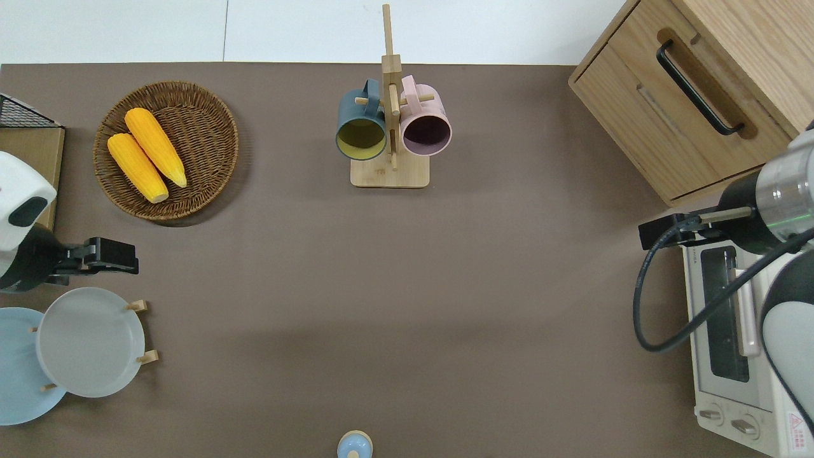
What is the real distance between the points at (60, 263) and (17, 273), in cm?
4.7
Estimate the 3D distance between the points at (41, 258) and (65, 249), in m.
0.032
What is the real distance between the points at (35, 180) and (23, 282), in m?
0.108
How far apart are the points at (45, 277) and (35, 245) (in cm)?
4.0
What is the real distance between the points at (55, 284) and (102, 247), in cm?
13.4
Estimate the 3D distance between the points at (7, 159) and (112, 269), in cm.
16.3
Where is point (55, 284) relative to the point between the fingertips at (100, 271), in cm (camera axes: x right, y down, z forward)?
-4.0, 1.3, -2.3
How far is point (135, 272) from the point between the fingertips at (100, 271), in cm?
4.9
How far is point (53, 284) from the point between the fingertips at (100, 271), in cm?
4.9
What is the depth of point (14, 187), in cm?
38.5
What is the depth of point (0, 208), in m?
0.376
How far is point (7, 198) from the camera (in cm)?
38.0
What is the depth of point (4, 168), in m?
0.391
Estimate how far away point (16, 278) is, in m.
0.418
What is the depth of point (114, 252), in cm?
49.1
